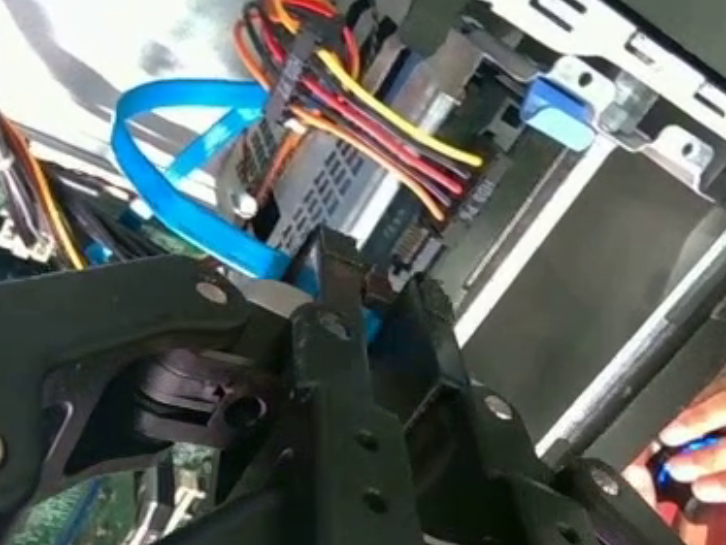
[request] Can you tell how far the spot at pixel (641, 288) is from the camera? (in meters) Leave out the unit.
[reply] 0.221
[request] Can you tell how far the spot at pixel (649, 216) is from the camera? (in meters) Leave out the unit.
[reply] 0.239
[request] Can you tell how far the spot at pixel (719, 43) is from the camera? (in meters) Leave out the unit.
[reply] 0.162
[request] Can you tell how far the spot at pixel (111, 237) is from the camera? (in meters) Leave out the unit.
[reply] 0.266
